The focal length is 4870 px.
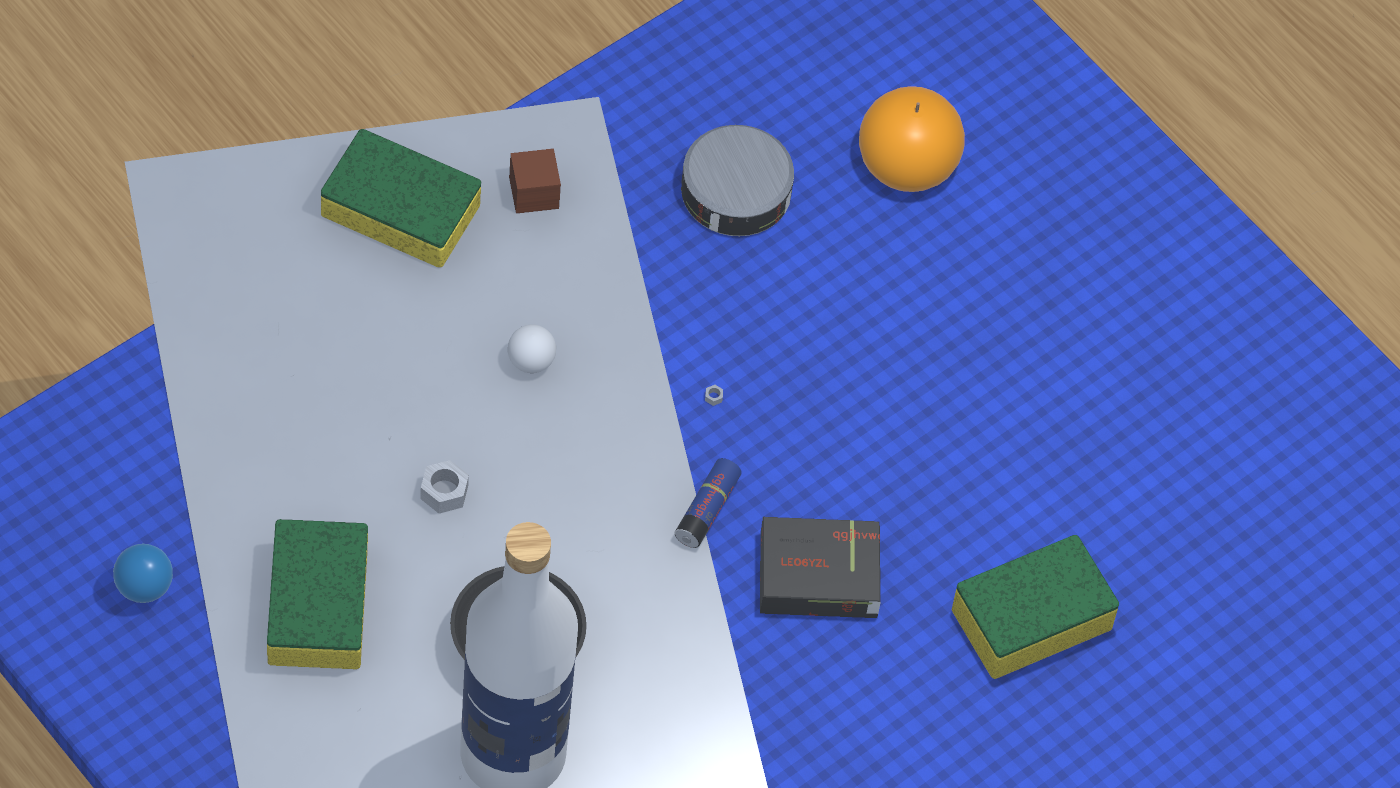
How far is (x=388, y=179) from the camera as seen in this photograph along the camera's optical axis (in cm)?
369.5

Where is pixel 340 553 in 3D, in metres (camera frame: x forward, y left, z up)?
(3.521, 0.260, -0.115)

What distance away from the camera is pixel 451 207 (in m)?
3.685

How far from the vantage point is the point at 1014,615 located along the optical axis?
11.574 ft

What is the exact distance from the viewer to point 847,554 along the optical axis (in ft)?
11.679

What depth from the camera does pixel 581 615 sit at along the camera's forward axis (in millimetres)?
3514

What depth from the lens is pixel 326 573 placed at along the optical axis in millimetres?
3511

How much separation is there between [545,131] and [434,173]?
0.369ft

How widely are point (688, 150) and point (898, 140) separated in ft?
0.532

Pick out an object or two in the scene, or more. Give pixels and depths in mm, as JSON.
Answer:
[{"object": "cube", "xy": [534, 181], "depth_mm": 3703}, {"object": "box", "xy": [820, 567], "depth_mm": 3553}]

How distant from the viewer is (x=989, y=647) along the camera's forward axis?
3522mm

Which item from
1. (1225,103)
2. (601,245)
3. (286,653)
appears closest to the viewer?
(286,653)

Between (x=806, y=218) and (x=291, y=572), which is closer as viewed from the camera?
(x=291, y=572)

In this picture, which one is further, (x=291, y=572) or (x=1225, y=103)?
(x=1225, y=103)

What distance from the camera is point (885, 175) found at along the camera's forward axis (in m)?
3.725

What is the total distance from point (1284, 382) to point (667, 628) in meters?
0.522

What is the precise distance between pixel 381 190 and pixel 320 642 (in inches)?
15.46

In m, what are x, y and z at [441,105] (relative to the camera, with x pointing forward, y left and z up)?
(4.516, 0.240, 0.267)
